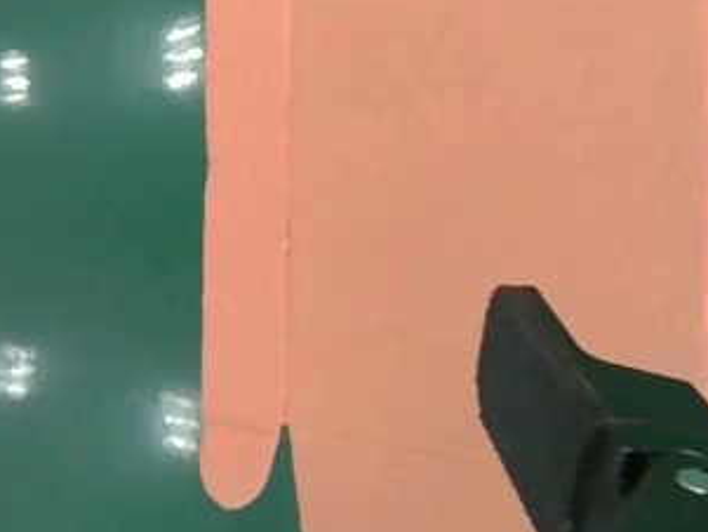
Which one's further back, the spot at x=156, y=17 or the lid at x=511, y=114?
Options: the lid at x=511, y=114 | the spot at x=156, y=17
the spot at x=156, y=17

How much distance separates the camera from the spot at x=90, y=415?
Options: 0.62 m | 1.05 m
0.62 m

Which would the camera see as farther away: the spot at x=147, y=43 or the spot at x=636, y=260?
Options: the spot at x=636, y=260 | the spot at x=147, y=43
the spot at x=147, y=43

The lid at x=511, y=114 from the spot at x=415, y=495, distance?
Options: 0.08 m | 0.16 m
0.16 m

